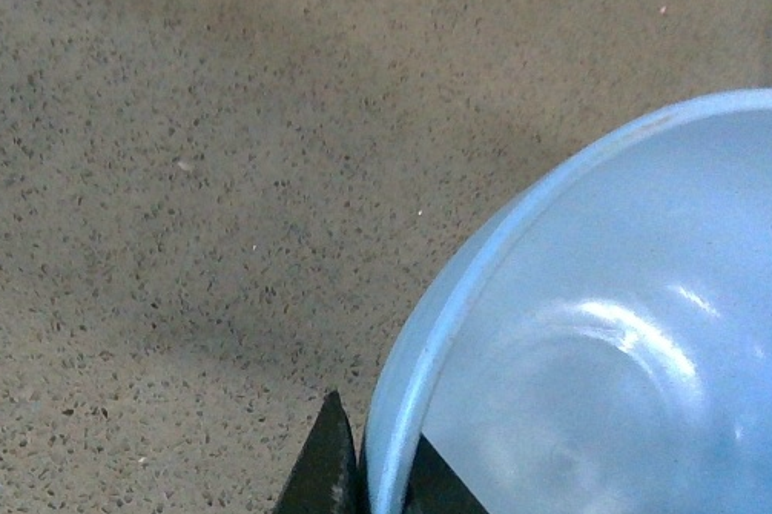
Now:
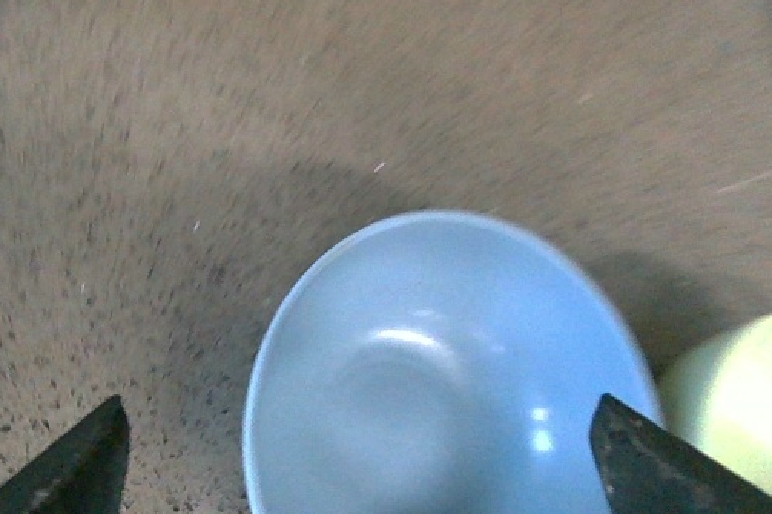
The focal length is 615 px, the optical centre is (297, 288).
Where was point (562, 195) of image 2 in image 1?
hidden
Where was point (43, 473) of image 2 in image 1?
on the gripper
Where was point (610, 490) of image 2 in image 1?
on the gripper
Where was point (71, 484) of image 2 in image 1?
on the gripper
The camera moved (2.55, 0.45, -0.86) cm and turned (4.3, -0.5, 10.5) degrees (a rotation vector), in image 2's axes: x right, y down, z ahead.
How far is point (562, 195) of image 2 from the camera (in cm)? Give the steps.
In image 1: hidden, so can't triangulate
Depth by eye: about 31.5 cm
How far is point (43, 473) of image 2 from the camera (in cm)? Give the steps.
In image 1: it moves with the camera, so can't triangulate
Depth by eye: about 7.9 cm
